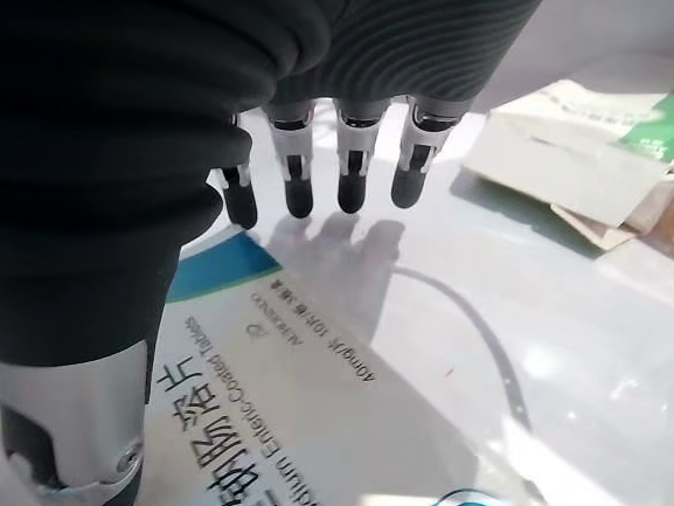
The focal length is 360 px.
Operator: Depth to the spot at (303, 465), please. Use inches. Digits only.
Robot: 2.7
Operator: Depth to the spot at (296, 123), please. Use inches. Digits only.
Robot: 3.8
Operator: Depth to the spot at (210, 359), please. Use inches. Digits only.
Robot: 3.3
Operator: Depth to the spot at (356, 140), please. Use inches. Digits only.
Robot: 4.0
